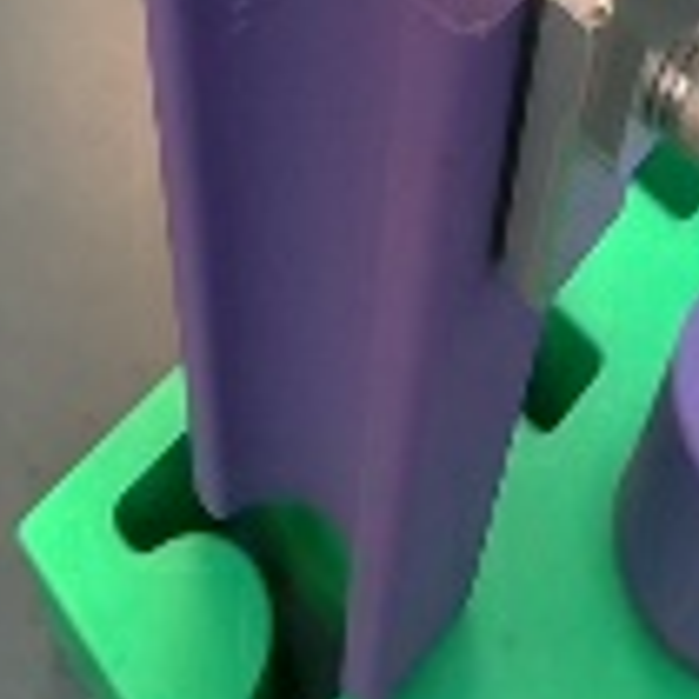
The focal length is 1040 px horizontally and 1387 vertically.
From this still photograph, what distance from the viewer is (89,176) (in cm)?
35.5

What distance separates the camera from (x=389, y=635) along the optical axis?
20.2 cm

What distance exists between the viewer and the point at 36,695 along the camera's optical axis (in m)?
0.280

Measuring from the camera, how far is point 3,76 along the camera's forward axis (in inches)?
14.69

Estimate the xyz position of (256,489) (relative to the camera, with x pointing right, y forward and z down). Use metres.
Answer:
(-0.021, 0.241, 0.024)

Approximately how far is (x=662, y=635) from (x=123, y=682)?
12.0 cm

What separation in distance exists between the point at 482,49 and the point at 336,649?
198 millimetres

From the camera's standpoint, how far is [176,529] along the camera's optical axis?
0.278 metres

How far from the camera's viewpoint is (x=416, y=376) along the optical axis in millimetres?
142

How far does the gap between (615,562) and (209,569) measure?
0.311 feet

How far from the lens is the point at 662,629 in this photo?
0.235 metres

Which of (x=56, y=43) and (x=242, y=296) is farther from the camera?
(x=56, y=43)

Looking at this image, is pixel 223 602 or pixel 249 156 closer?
pixel 249 156

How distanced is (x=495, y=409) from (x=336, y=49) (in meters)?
0.051

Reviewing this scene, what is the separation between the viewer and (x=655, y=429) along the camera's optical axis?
221 mm

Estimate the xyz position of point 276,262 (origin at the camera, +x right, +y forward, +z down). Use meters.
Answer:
(-0.013, 0.188, -0.012)

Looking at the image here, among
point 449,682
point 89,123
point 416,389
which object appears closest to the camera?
point 416,389

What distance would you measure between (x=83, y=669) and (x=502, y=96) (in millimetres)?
194

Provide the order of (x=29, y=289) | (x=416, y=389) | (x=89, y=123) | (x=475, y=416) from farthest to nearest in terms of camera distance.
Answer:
(x=89, y=123)
(x=29, y=289)
(x=475, y=416)
(x=416, y=389)

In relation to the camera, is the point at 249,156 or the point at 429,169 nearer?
the point at 429,169

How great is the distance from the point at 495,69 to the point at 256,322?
0.099 metres

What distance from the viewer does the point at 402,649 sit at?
21.4 cm

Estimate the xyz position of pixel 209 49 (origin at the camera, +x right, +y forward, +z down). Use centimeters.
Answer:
(-2.1, 15.4, -3.4)
